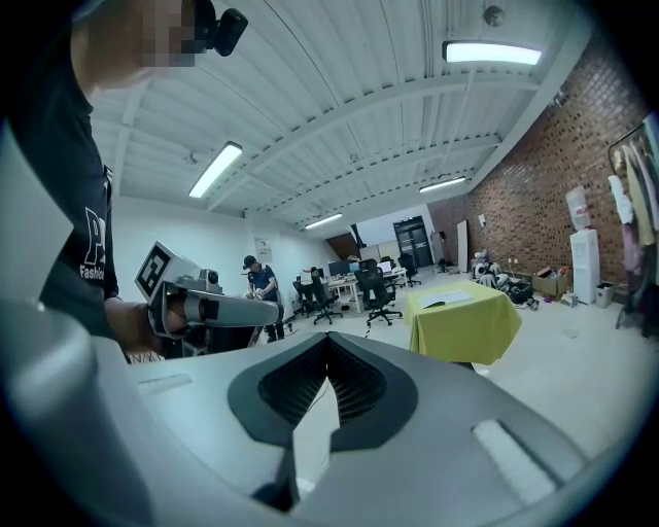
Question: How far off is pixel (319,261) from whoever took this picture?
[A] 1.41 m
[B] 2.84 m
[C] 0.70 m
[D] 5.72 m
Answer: D

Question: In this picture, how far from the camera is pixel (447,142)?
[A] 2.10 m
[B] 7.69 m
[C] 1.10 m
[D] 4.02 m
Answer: A

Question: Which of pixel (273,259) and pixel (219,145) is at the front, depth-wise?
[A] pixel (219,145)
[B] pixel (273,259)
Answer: A

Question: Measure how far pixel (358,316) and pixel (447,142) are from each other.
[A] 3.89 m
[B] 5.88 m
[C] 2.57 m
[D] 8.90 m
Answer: A

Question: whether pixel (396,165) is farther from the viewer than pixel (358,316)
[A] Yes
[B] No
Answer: B

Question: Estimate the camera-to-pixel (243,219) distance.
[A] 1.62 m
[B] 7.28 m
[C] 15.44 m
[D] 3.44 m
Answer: D

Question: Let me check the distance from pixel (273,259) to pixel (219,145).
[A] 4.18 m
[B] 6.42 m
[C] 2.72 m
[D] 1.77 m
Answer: C

